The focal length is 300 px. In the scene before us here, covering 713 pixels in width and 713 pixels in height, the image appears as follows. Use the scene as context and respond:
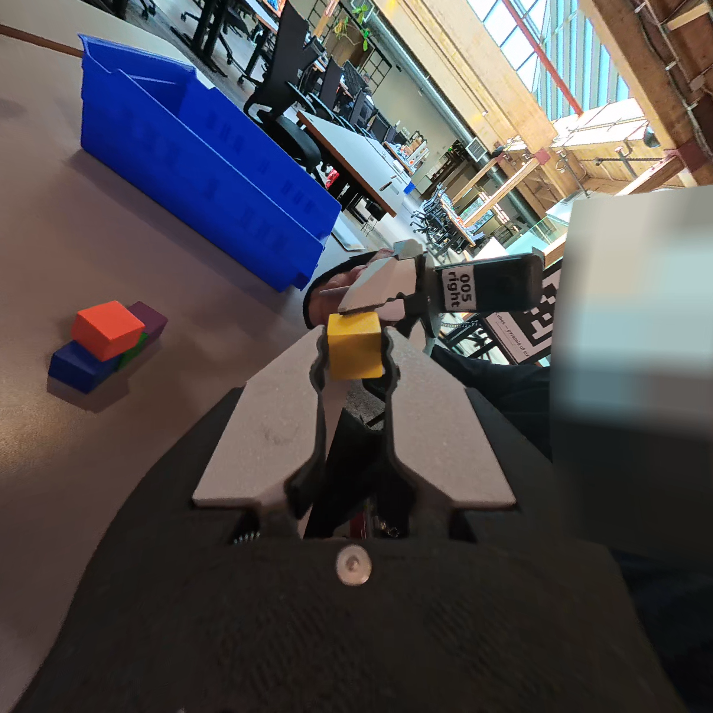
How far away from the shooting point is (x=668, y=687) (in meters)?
0.04

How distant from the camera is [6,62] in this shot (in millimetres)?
331

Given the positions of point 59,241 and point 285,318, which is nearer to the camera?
point 59,241

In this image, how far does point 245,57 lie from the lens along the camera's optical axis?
4.57m

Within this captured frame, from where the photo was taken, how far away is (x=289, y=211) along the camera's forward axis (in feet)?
1.76

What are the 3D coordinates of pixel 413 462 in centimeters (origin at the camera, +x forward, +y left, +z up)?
(7.1, -1.4, -2.5)

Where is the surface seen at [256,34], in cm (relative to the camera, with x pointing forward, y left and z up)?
(435.6, 146.3, 469.1)

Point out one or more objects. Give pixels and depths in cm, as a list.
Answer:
- green cube (132, 350): 22.3 cm
- yellow cube (353, 348): 13.6 cm
- orange cube (109, 328): 19.0 cm
- blue cube (78, 367): 18.9 cm
- blue bin (200, 186): 34.3 cm
- grey table (46, 231): 25.2 cm

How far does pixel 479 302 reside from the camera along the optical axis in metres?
0.26

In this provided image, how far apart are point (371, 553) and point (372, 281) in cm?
13.9

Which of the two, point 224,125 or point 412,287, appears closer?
point 412,287

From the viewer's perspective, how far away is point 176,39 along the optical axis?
10.576 feet

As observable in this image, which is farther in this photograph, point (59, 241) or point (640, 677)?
point (59, 241)

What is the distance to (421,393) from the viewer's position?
9.2 centimetres

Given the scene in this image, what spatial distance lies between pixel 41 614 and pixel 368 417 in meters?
1.55

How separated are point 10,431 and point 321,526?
36.1 centimetres

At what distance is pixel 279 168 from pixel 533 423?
54.9 cm

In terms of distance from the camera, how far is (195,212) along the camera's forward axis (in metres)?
0.37
